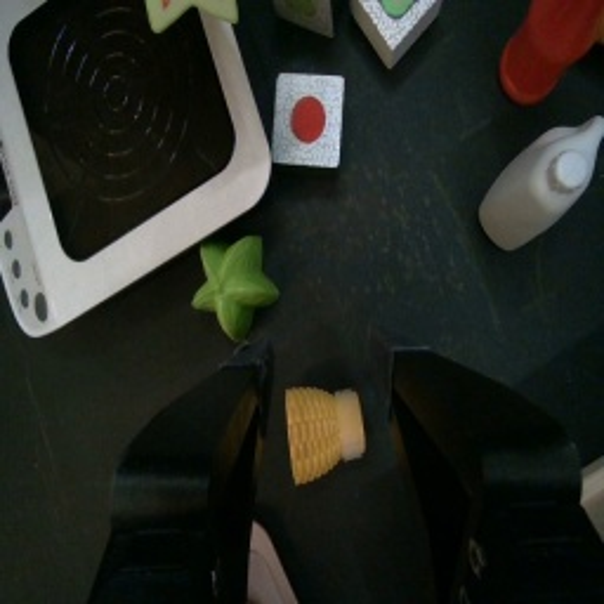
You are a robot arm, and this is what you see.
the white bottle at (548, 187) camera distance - 16 centimetres
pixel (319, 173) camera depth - 22 centimetres
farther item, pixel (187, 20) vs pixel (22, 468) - pixel (22, 468)
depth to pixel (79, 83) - 22 centimetres
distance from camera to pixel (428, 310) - 22 centimetres
